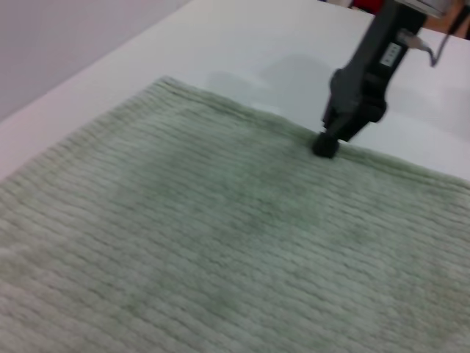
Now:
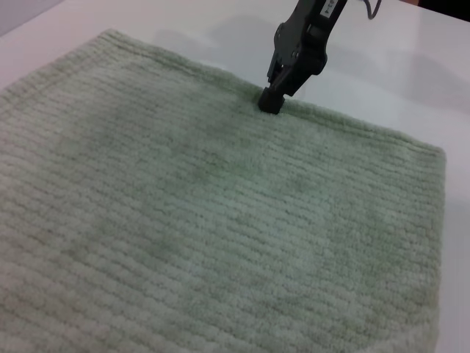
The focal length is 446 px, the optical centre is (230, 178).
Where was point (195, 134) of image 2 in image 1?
[249, 181]
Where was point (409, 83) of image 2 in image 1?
[468, 124]
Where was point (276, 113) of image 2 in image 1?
[330, 157]
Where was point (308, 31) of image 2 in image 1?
[367, 80]
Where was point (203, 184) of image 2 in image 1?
[258, 234]
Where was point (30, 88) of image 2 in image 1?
[90, 137]
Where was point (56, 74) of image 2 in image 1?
[114, 122]
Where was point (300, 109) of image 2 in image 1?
[355, 153]
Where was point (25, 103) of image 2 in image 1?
[86, 152]
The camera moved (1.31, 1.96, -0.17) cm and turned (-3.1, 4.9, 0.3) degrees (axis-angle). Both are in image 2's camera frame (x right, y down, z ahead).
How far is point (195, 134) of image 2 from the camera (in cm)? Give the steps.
Match in image 1: (249, 181)
Lens distortion: small
Corrected for the turn = (249, 181) rotated by (3.1, -4.9, -0.3) degrees = (211, 157)
Shift in y = 157 - 134 = 23 px
Pixels from centre = 157 - 178 = -21 px
Depth = (focal length · move down - pixels from centre · move ahead) / shift = (446 · 1.96 - (-21) · (-0.17)) / 23 = (874.16 - 3.57) / 23 = 870.59 / 23 = 37.9 cm
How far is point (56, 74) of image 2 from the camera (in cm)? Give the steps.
Match in image 1: (114, 122)
Lens distortion: small
Corrected for the turn = (114, 122) rotated by (3.1, -4.9, -0.3) degrees = (71, 96)
Shift in y = 96 - 74 = 22 px
Pixels from centre = 96 - 178 = -82 px
Depth = (focal length · move down - pixels from centre · move ahead) / shift = (446 · 1.96 - (-82) · (-0.17)) / 22 = (874.16 - 13.94) / 22 = 860.22 / 22 = 39.1 cm
